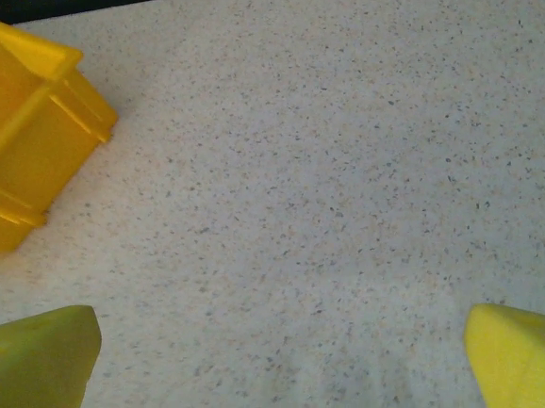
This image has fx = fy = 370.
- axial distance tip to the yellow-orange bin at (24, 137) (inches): 7
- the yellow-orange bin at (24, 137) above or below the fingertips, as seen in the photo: above
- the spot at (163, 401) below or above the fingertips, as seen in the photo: below
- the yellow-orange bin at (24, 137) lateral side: left
